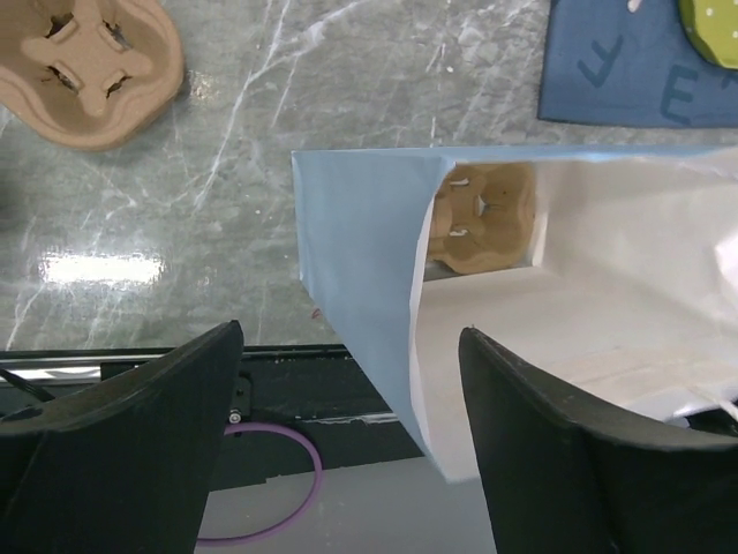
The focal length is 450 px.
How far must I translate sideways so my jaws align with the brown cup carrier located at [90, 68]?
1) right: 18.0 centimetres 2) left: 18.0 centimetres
2) left: 18.0 centimetres
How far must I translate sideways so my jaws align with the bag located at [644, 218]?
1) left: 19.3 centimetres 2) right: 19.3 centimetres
2) right: 19.3 centimetres
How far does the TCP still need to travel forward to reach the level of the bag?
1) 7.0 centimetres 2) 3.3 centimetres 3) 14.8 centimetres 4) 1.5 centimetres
3) 14.8 centimetres
